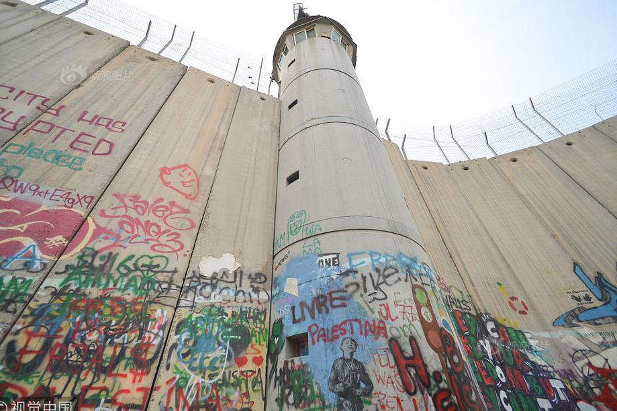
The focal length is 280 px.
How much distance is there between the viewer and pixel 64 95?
8654mm

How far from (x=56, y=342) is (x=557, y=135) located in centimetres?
2085

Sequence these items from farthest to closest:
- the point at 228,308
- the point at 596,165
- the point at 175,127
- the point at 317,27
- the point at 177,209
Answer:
1. the point at 317,27
2. the point at 596,165
3. the point at 175,127
4. the point at 177,209
5. the point at 228,308

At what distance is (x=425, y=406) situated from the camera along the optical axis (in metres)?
4.46

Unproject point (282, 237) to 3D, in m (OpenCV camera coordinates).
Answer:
(-0.69, 0.86, 7.62)

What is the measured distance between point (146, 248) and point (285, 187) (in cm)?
409

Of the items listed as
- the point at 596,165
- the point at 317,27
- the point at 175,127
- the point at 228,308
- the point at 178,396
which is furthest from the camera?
the point at 317,27

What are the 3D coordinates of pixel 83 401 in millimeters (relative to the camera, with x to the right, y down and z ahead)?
(-3798, 3312, 4734)

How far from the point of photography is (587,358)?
839 centimetres

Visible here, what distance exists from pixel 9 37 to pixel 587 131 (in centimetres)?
2342

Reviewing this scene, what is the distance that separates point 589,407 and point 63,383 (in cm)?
1240

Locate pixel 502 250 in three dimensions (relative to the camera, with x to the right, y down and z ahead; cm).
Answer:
(773, 178, 1140)

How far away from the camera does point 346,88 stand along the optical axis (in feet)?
37.7

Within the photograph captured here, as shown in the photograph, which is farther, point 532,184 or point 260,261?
point 532,184

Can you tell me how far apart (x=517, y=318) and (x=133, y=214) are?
40.3 ft

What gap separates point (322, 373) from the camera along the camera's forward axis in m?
4.94

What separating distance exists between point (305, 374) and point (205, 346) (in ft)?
7.46

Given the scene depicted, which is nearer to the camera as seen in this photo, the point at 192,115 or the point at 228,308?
the point at 228,308

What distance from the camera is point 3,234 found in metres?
5.69

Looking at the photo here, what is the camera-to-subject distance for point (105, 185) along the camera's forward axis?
7322 millimetres

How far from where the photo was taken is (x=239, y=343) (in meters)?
6.19

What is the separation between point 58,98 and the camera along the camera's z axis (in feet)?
27.7

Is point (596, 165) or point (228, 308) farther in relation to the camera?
point (596, 165)
